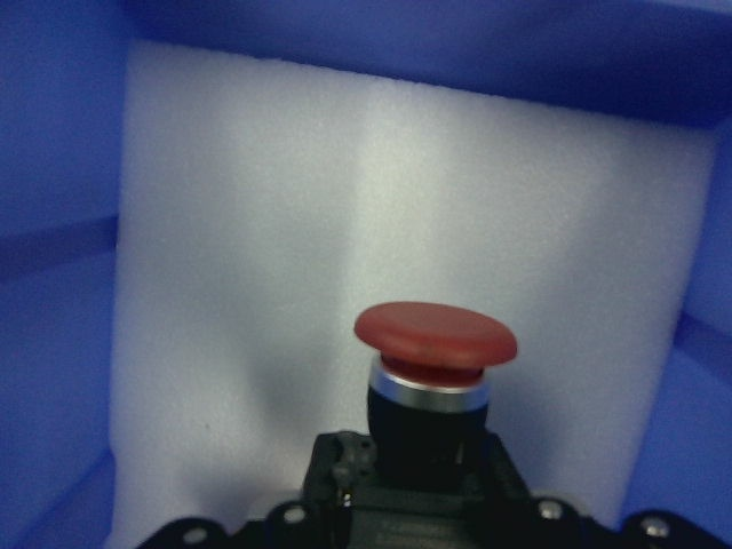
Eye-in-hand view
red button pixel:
(435, 334)
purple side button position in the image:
Purple side button not visible.
